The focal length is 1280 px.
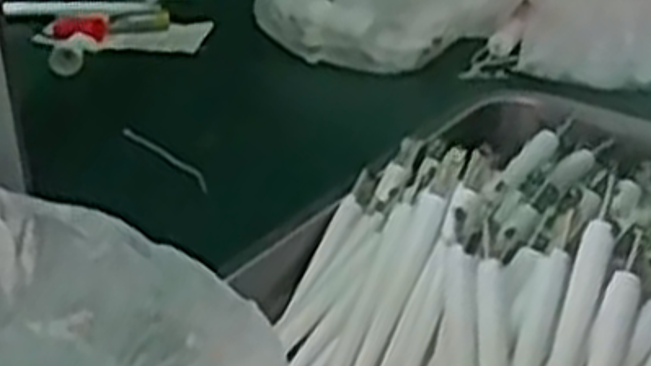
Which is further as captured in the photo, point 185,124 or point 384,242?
point 185,124

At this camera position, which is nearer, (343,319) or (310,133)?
(343,319)

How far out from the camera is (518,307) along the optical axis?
0.456 m

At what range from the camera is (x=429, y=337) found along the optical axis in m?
0.454

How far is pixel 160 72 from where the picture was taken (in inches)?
37.21

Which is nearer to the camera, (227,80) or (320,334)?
(320,334)

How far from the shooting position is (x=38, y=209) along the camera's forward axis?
0.387 meters

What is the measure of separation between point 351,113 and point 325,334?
0.436 meters

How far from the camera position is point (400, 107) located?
88.8cm

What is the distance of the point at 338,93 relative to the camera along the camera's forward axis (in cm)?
91.1

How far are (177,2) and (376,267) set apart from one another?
61.5 centimetres

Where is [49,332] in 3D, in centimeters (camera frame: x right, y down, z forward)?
(-7.7, 4.2, 36.7)

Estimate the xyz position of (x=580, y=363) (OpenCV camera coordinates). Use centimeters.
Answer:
(8.9, 6.3, 44.4)

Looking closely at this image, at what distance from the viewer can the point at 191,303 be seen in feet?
1.252

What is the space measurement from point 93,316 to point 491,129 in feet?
1.121

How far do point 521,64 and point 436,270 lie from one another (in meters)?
0.436

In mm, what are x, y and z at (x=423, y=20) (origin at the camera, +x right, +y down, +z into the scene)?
(69, -114, 893)

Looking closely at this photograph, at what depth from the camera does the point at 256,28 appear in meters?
0.933

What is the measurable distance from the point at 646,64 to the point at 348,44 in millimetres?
211

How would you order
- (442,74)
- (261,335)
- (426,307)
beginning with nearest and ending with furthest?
(261,335)
(426,307)
(442,74)

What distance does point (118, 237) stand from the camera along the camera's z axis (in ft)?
1.279

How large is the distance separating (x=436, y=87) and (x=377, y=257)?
401 millimetres

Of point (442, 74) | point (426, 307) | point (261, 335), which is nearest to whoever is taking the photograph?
point (261, 335)
